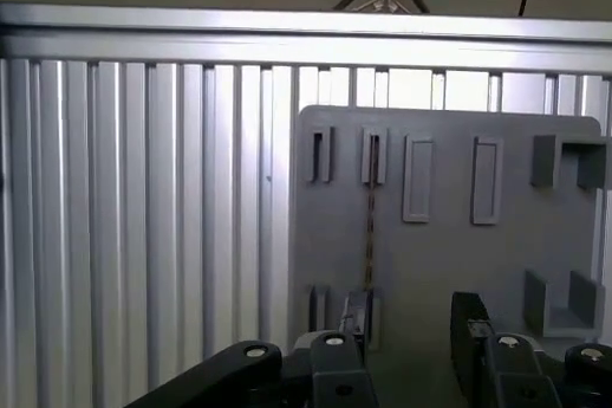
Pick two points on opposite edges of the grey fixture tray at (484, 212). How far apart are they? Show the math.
Physical size ≈ 20.8 cm
Edges: (291, 257), (590, 269)
Size in pixels = √((590 - 291)² + (269 - 257)²) = 299 px
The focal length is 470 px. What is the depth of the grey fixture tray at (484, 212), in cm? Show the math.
Distance from the camera = focal length · physical size / size in pixels = 470 · 20.8 / 299 = 32.7 cm
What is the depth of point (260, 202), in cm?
32.8
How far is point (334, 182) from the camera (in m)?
0.318
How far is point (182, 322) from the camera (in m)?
0.331
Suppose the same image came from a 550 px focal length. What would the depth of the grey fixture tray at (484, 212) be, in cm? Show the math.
Distance from the camera = focal length · physical size / size in pixels = 550 · 20.8 / 299 = 38.3 cm
